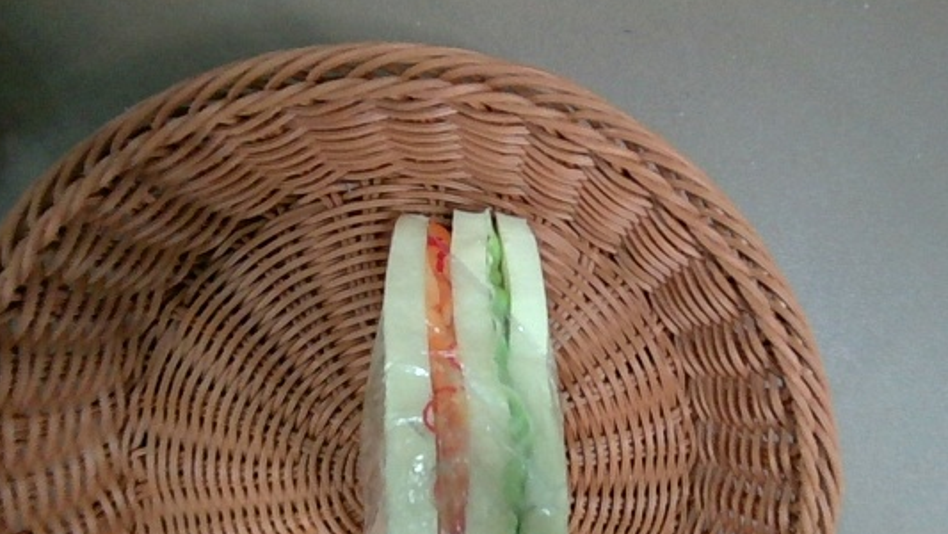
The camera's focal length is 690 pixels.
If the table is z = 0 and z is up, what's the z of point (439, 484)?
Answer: ~9.9cm.
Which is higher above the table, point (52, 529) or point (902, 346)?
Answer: Point (52, 529).
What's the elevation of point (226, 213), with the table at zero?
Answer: ~1.6cm.
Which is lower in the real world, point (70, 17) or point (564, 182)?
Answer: Point (70, 17).
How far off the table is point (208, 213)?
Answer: ~2.0cm.
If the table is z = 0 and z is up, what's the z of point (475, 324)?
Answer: ~5.8cm.
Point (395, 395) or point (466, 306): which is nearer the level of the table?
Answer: Point (466, 306).
